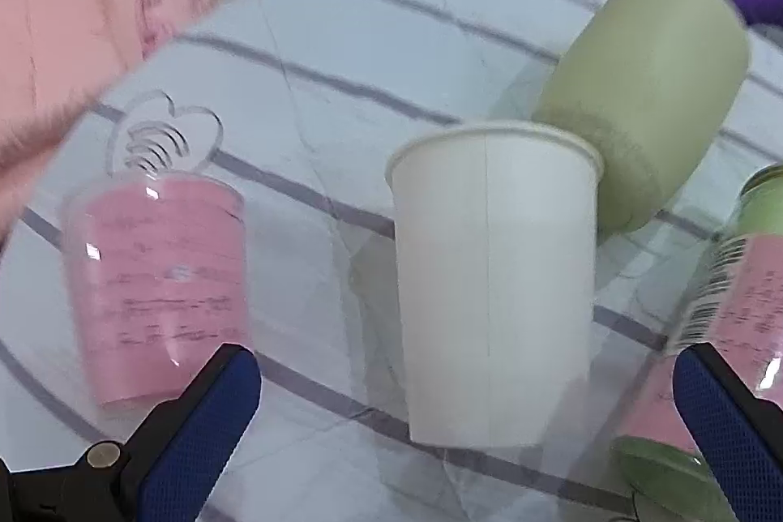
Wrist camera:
If a bug swapped left and right in a detector, which object would it wrongly call the right one, the pale green cup at pixel column 647, row 82 or the white paper cup at pixel column 494, row 203?
The white paper cup.

Drawing a vertical line through the white paper cup at pixel column 494, row 203, how many of the pale green cup at pixel column 647, row 82 and the white paper cup at pixel column 494, row 203 lie strictly to its right in the picture: one or none?
One.

